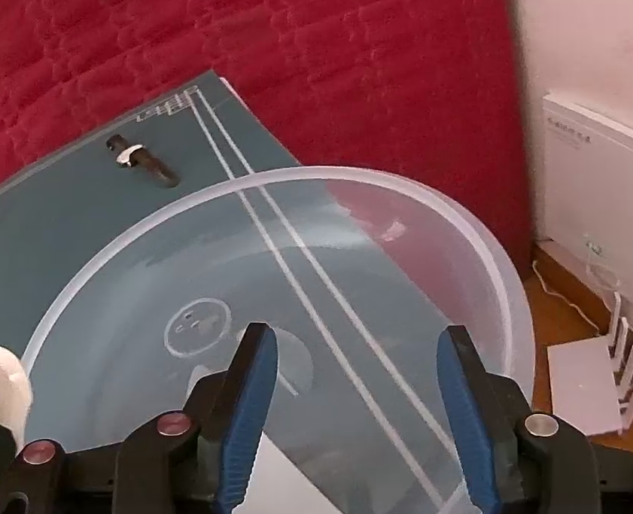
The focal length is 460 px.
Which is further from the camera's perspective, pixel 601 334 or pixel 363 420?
pixel 601 334

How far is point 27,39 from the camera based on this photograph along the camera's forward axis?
46.5 cm

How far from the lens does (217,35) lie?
0.550 metres

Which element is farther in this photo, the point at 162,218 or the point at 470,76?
the point at 470,76

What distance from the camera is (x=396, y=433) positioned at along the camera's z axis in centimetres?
16.0

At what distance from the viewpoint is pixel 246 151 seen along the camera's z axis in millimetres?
361

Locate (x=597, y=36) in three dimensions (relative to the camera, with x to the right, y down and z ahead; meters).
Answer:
(0.412, -0.320, 0.538)

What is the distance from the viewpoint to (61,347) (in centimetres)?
20.8

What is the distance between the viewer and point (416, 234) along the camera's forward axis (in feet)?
0.687

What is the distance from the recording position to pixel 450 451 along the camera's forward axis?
148mm

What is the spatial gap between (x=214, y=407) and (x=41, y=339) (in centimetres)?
16.7

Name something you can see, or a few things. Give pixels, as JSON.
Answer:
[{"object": "clear bowl", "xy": [492, 261]}]

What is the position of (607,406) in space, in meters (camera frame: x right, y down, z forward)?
(0.548, 0.302, 0.735)

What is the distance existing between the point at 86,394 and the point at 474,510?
0.612ft

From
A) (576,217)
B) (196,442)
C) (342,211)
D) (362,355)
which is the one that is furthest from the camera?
(576,217)

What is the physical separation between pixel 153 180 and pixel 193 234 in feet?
0.489

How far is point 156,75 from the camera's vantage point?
552mm

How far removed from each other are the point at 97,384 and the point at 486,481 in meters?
0.203
